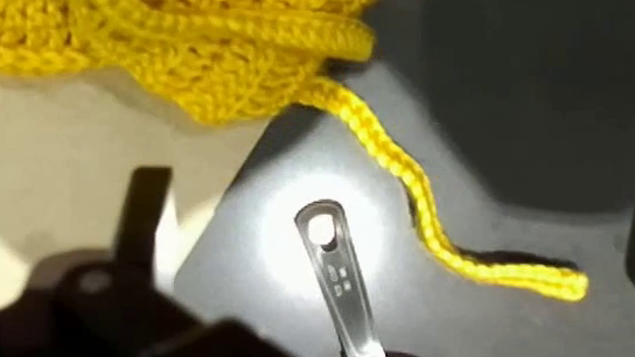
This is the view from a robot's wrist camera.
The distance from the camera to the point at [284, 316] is 34.4 cm.
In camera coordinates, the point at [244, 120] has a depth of 33.2 cm.
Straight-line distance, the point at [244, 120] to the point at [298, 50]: 4.2 cm.
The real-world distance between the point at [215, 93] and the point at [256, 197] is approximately 5.0 cm.
